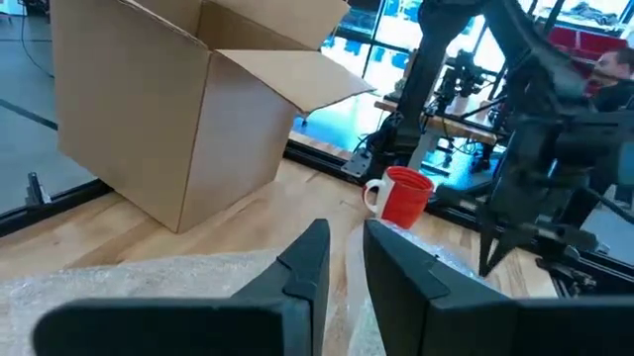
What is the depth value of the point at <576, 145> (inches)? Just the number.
13.7

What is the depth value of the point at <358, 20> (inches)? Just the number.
154.2

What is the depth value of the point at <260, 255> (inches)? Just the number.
18.7

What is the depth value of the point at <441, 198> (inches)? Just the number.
27.5

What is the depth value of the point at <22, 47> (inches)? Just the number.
139.8

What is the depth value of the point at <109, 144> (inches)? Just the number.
18.6

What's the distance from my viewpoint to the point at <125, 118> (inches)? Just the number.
17.2

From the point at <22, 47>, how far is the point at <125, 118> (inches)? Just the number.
180.4

